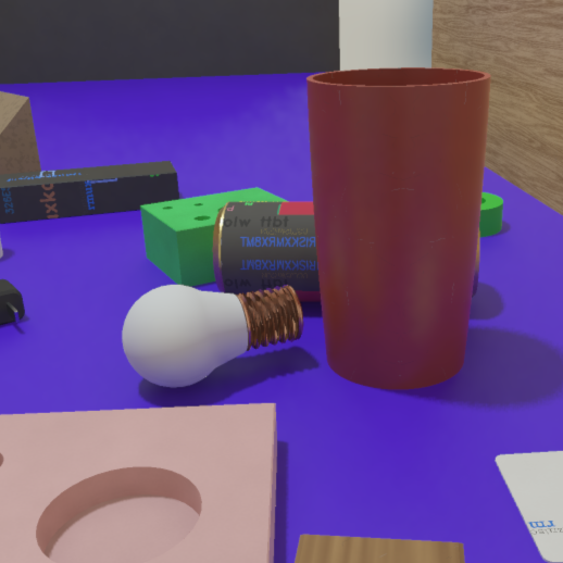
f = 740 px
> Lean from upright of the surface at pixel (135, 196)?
Approx. 0°.
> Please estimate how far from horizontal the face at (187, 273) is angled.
Approx. 90°.
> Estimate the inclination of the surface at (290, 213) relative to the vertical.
Approx. 67°.
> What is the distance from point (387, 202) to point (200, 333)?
Approx. 3.6 inches.
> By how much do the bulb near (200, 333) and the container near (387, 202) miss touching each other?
Approx. 0.3 inches.
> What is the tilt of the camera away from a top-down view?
Approx. 69°.
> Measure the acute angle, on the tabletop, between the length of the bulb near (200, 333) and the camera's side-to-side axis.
Approx. 21°.
